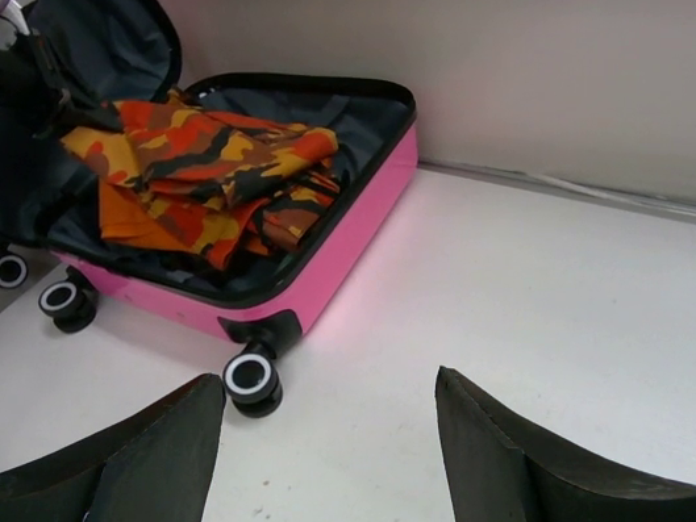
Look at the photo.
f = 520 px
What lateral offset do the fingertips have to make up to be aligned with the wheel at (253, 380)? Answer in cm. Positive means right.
-8.7
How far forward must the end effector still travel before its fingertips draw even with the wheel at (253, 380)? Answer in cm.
20.1
